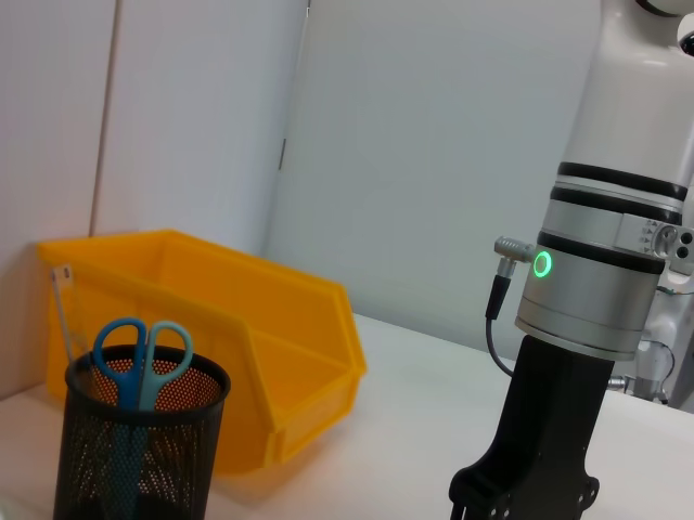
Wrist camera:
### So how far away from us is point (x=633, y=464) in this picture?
0.595 meters

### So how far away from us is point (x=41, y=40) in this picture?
0.443 meters

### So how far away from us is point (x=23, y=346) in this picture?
0.504 meters

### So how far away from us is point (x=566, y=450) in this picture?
0.337 meters

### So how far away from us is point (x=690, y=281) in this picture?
1.738 meters

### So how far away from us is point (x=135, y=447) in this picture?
0.315 meters

